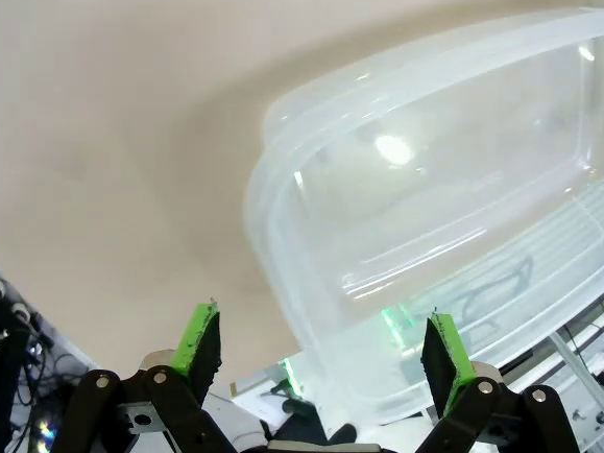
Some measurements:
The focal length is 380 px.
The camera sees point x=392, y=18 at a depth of 18.5 cm.
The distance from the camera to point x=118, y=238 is 21.6 cm.
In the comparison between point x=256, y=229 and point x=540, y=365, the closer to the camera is point x=256, y=229.
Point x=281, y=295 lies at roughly 26.6 cm from the camera.
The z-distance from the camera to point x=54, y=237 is 20.3 cm.
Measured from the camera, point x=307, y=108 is 20.3 cm away.
